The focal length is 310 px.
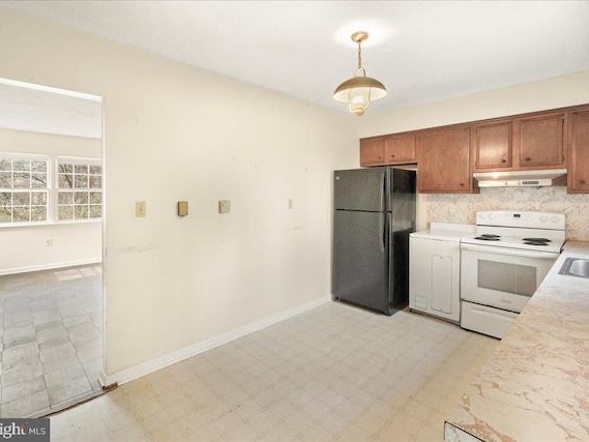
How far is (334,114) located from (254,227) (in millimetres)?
1866

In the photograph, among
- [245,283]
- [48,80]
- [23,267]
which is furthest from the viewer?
[23,267]

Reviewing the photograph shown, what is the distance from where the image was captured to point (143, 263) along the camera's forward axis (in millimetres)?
2433

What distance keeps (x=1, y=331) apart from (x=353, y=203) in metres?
3.86

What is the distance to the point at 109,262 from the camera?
2.27 metres

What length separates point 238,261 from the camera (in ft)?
9.89

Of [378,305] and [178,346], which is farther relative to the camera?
[378,305]

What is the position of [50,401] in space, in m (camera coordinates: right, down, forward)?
(-1.62, 1.20, 2.14)

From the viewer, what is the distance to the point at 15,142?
5.38 m

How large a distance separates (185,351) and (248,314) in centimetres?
67

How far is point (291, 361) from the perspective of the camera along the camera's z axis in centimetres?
257

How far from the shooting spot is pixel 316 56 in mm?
2408

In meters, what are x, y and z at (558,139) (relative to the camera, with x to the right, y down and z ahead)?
(2.39, -0.74, 2.67)

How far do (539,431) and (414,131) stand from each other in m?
3.53

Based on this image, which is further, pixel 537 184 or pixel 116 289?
pixel 537 184

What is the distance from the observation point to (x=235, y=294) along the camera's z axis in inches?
118

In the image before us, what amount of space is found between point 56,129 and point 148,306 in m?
4.63

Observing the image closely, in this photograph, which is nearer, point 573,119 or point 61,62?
point 61,62

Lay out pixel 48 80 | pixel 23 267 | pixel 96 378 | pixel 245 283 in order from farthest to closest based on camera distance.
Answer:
pixel 23 267, pixel 245 283, pixel 96 378, pixel 48 80

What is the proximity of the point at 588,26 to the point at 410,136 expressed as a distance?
1.86m

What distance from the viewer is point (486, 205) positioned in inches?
132

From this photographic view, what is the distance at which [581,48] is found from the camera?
2181 mm

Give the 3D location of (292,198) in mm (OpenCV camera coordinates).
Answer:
(-17, -255, 3464)
